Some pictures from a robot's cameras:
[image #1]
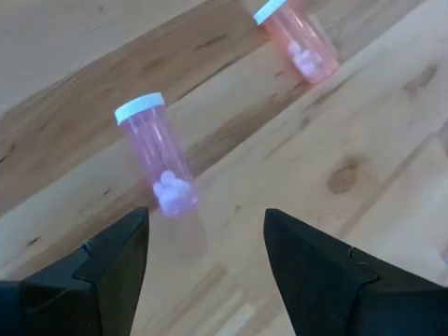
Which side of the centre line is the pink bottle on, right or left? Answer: left
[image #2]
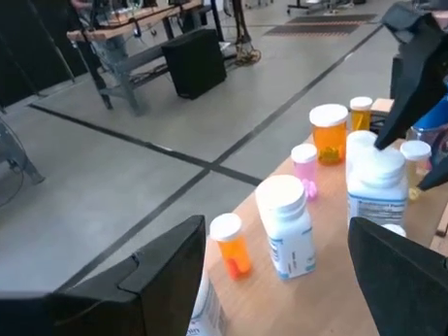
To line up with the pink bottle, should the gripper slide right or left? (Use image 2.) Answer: right
